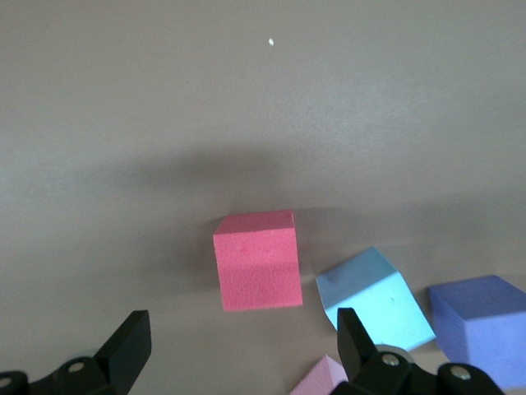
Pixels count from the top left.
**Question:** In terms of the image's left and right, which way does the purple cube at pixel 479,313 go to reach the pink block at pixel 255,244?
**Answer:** Left.

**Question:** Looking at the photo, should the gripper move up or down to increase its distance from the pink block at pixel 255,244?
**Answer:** Down.

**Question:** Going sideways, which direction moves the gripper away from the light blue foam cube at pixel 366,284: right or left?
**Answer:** Left.

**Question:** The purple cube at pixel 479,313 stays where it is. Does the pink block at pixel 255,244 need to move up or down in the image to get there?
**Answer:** Down.

